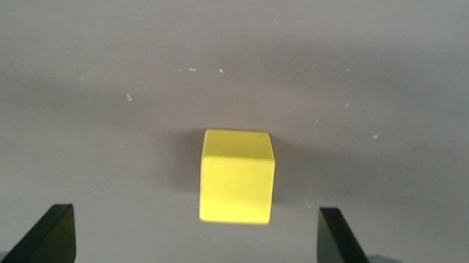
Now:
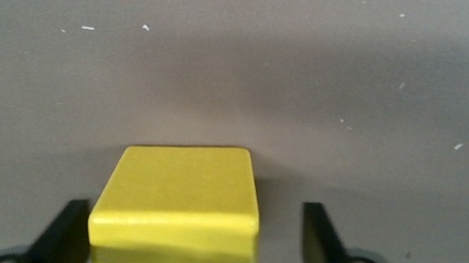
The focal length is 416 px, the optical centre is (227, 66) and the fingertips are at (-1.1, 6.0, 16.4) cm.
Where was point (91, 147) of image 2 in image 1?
[188, 129]
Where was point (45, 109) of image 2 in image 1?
[166, 108]
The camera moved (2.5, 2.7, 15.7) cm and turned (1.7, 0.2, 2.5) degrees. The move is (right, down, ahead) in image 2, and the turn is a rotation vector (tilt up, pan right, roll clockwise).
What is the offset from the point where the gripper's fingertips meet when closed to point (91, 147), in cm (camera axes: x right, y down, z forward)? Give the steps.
In image 1: (188, 129)
Lens distortion: small
Corrected for the turn = (188, 129) rotated by (-1.7, -0.2, -2.5) degrees = (189, 143)
Shift in x = 189 - 91 = 98 px
Pixels from centre = 189 - 227 = -38 px
Depth = (focal length · move right - pixels from centre · move ahead) / shift = (416 · 2.5 - (-38) · 15.7) / 98 = (1040 - (-596.6)) / 98 = 1636.6 / 98 = 16.7 cm
Right of the camera = (x - centre x) · depth / focal length = (91 - 227) · 16.7 / 416 = -5.5 cm
Down from the camera = (y - centre y) · depth / focal length = (147 - 66) · 16.7 / 416 = 3.3 cm
Offset = (right, down, depth) - fingertips = (-5.5, 3.3, 16.7) - (-1.1, 6.0, 16.4) = (-4.4, -2.7, 0.3) cm
If I closed now, would that point be between the fingertips? no
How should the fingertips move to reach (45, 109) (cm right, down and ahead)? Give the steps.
In image 1: (166, 108)
Lens distortion: small
Corrected for the turn = (166, 108) rotated by (-1.7, -0.2, -2.5) degrees = (166, 123)
Shift in x = 166 - 45 = 121 px
Pixels from centre = 166 - 227 = -61 px
Depth = (focal length · move right - pixels from centre · move ahead) / shift = (416 · 2.5 - (-61) · 15.7) / 121 = (1040 - (-957.7)) / 121 = 1997.7 / 121 = 16.5 cm
Right of the camera = (x - centre x) · depth / focal length = (45 - 227) · 16.5 / 416 = -7.2 cm
Down from the camera = (y - centre y) · depth / focal length = (109 - 66) · 16.5 / 416 = 1.7 cm
Offset = (right, down, depth) - fingertips = (-7.2, 1.7, 16.5) - (-1.1, 6.0, 16.4) = (-6.1, -4.3, 0.1) cm
If I closed now, would that point be between the fingertips? no
